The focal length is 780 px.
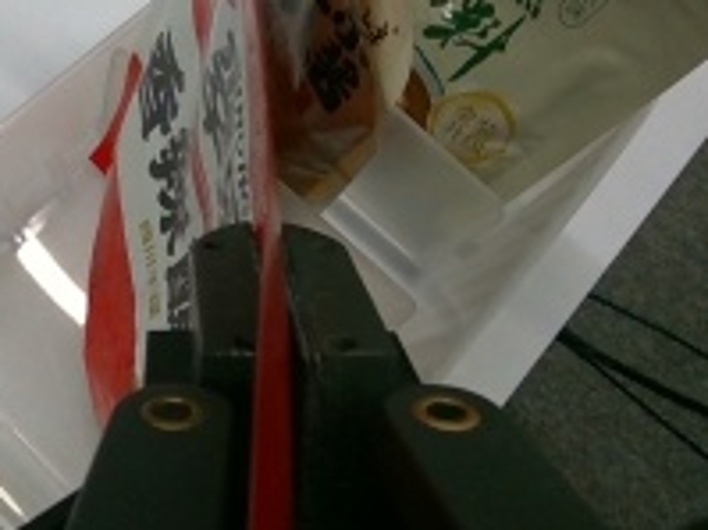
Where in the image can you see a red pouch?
[197, 80]

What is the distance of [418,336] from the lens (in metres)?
0.290

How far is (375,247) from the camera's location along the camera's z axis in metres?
0.304

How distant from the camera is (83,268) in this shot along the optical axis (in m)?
0.269

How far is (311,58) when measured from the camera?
0.661 feet

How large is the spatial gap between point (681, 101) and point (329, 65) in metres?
0.236

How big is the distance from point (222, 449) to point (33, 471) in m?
0.206

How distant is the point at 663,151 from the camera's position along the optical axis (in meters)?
0.367

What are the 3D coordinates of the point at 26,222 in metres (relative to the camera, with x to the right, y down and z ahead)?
(-0.120, -0.015, 0.268)

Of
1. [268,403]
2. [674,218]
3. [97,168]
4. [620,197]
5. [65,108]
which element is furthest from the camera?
[674,218]

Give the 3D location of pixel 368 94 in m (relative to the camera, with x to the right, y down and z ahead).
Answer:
(0.003, -0.041, 0.189)

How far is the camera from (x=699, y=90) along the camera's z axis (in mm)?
386

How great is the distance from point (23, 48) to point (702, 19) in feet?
0.760

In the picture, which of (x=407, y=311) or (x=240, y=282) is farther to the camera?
(x=407, y=311)

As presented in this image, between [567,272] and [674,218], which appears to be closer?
[567,272]

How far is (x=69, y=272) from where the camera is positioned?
26.7 cm

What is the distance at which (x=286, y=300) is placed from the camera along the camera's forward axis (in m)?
0.090

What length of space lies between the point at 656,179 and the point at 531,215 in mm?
127
